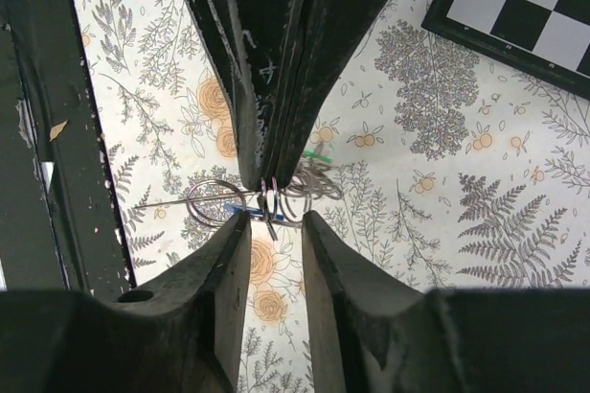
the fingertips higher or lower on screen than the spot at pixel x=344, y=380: higher
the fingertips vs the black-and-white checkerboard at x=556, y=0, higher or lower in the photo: lower
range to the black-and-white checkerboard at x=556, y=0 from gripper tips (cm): 31.2
